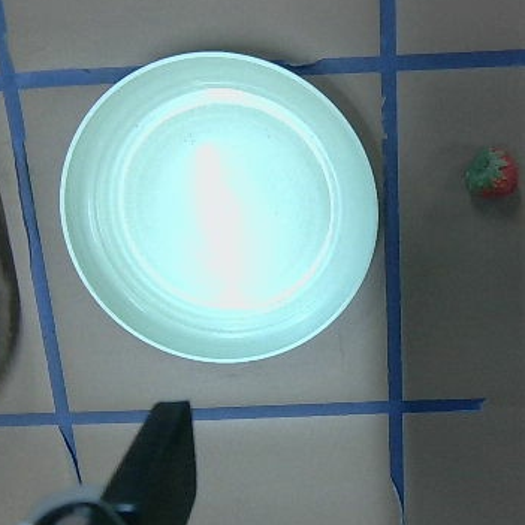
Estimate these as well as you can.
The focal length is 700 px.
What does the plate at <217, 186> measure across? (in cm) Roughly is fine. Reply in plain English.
Width-wise, the plate at <217, 186> comes in at 20 cm.

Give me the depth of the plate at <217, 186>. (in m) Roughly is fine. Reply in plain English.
In camera coordinates, the plate at <217, 186> has a depth of 0.45 m.

